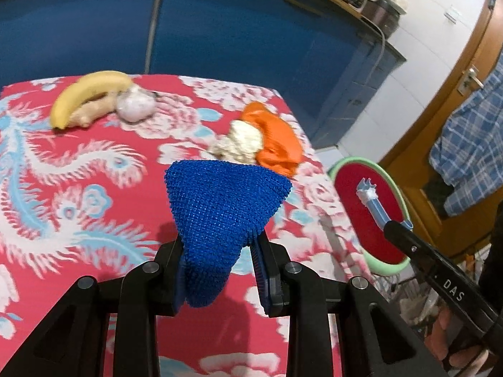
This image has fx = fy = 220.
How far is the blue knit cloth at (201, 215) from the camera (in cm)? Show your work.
Real size: about 4.4 cm
Edge pixels: (167, 192), (244, 246)
Apparent size = sqrt((244 - 167)^2 + (246 - 192)^2) = 94 px
Distance = focal length * real size / apparent size = 220 * 4.4 / 94 = 10.3 cm
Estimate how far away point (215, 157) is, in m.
0.273
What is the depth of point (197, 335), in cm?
14.5
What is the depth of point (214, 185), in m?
0.104
